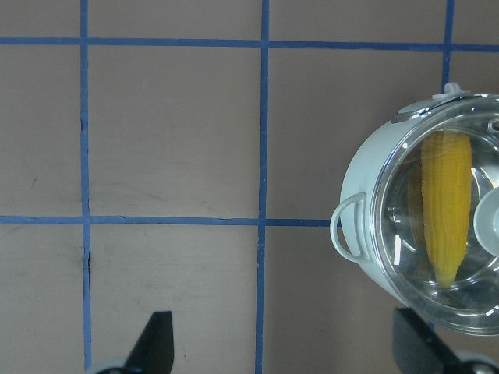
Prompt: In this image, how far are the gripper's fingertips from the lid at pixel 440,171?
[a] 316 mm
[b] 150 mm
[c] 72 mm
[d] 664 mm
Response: a

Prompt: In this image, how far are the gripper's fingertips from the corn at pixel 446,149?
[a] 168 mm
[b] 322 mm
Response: b

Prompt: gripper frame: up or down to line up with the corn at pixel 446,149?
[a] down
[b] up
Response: b

